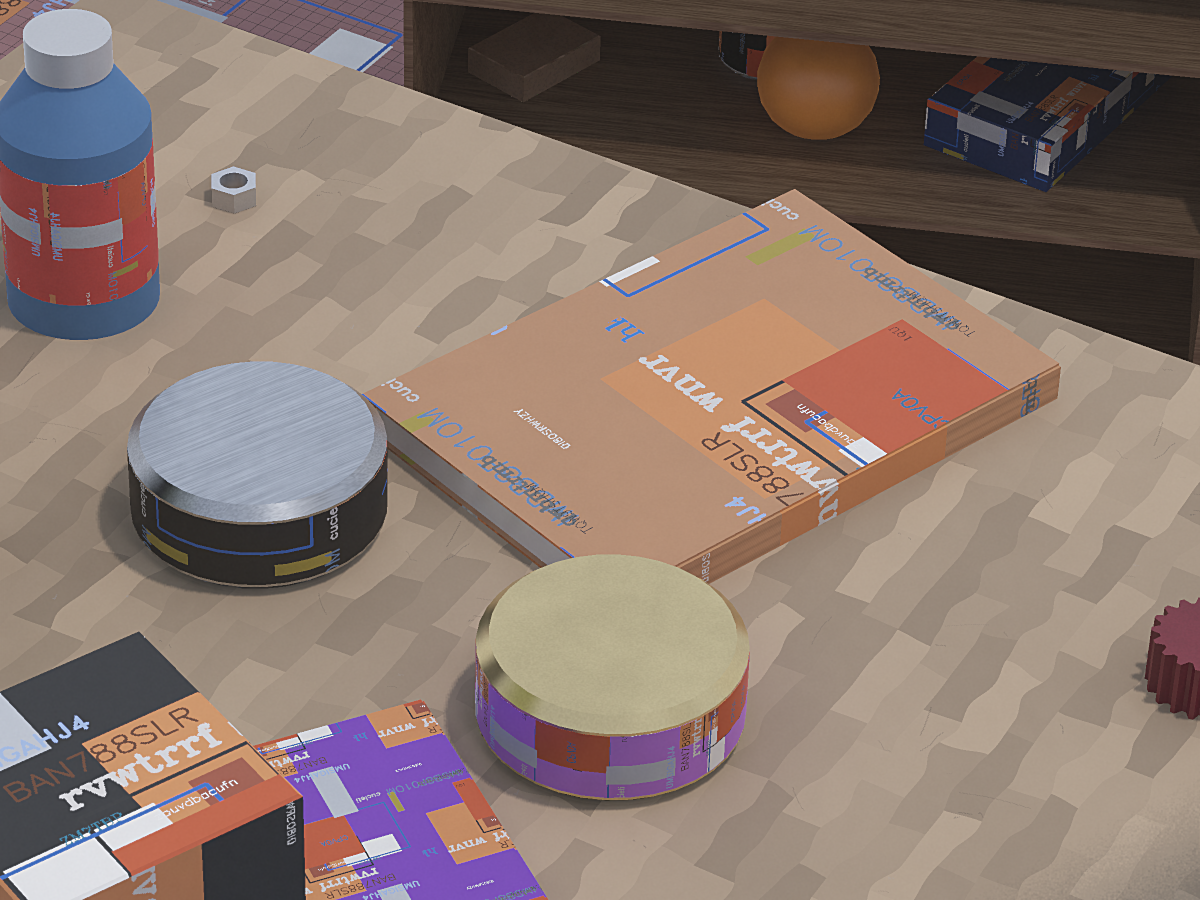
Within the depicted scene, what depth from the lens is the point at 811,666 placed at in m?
1.347

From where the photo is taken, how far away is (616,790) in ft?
4.221

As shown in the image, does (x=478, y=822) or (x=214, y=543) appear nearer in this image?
(x=478, y=822)

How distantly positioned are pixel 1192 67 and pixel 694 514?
1.292m

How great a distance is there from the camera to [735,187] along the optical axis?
2.727 meters

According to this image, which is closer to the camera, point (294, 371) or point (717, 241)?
point (294, 371)

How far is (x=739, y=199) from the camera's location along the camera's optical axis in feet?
8.913

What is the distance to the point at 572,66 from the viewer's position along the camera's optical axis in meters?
2.822

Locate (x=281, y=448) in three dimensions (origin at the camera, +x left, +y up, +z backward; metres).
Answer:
(0.104, 0.000, -1.373)

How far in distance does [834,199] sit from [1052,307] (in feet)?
0.724

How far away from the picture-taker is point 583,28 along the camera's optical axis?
2.836 meters

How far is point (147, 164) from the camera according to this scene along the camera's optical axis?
57.21 inches

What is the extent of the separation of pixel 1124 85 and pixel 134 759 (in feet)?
6.062

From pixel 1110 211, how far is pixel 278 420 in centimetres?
140.8

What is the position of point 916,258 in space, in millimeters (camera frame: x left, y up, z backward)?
(-218, 132, -2903)

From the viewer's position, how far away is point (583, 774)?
4.211 feet

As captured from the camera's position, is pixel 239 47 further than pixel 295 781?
Yes
